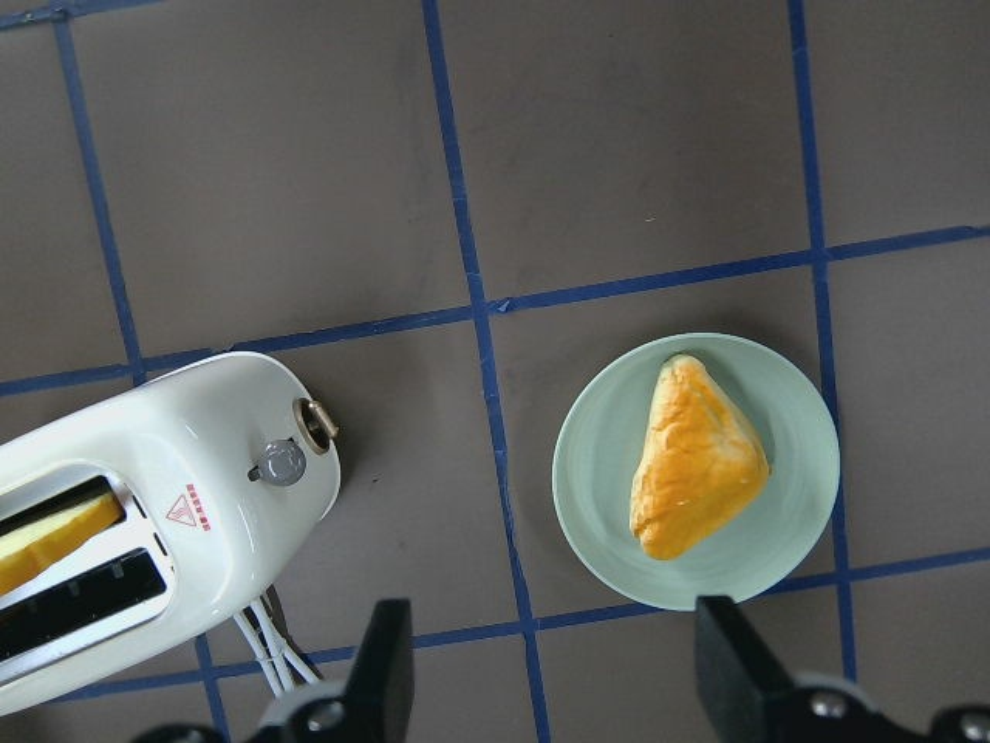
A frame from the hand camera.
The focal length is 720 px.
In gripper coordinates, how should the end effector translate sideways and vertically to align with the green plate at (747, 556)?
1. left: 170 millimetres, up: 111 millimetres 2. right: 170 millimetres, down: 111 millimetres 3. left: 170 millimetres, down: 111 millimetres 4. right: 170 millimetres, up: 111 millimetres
2
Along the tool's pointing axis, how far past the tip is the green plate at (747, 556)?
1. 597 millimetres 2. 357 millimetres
2
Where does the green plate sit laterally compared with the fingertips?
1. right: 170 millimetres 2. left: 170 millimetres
1
